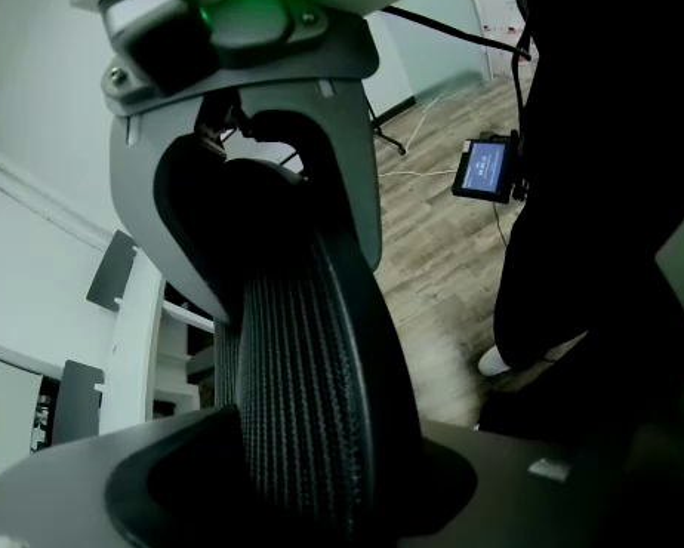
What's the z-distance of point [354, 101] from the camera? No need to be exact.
11 cm
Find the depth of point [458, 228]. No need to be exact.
127 cm
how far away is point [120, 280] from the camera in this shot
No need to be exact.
117 cm
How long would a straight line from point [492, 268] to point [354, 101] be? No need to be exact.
125 cm
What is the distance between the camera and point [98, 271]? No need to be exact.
101 cm
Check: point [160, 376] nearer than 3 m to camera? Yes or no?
Yes
